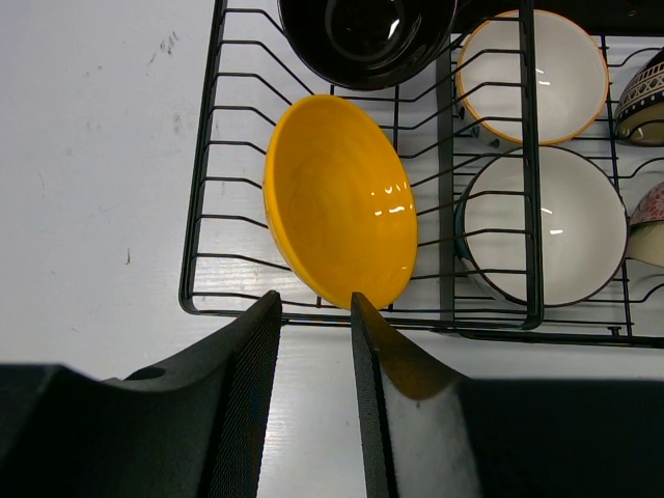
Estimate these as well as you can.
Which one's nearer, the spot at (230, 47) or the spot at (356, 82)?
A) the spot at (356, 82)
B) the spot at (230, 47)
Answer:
A
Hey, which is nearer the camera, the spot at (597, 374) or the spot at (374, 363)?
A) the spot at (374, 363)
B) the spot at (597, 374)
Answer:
A
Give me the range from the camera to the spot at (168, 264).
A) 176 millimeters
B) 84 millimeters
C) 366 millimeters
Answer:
C
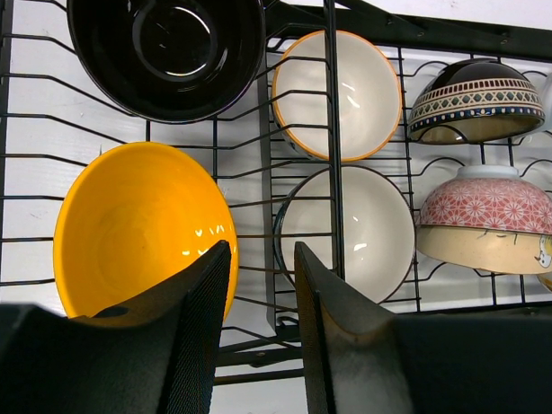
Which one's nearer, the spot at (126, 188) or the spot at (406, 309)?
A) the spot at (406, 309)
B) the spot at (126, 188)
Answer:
B
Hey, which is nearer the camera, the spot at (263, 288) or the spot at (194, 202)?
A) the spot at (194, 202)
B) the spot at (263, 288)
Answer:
A
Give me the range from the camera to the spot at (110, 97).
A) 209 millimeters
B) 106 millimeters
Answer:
A
